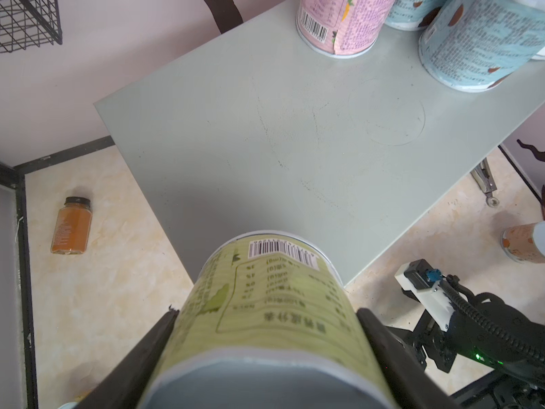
Of point (x=61, y=388) and point (x=420, y=42), which has the smaller depth?
Point (x=420, y=42)
How much distance separates the camera from point (x=448, y=113)? No need to be exact. Say it as you would aloud.
Eighteen centimetres
If you measured straight from point (x=448, y=113) to point (x=169, y=217) with a ruler, what would you get? No need to be exact. Say it as you would aloud.
Twenty-two centimetres
Taking point (x=187, y=202) as the closer one, how much farther is point (x=530, y=149)? No need to be exact. Say it as you would aloud.
Forty-five centimetres
Point (x=169, y=217) — depth? No need to be exact. Say it as you would aloud.
Fifteen centimetres
Give me the depth of point (x=497, y=213). No need to be exact. Say it as you would aloud.
Fifty-five centimetres
how far between point (x=497, y=213) and point (x=187, y=202)
No need to be exact. Say it as you would aloud.
Seventy centimetres
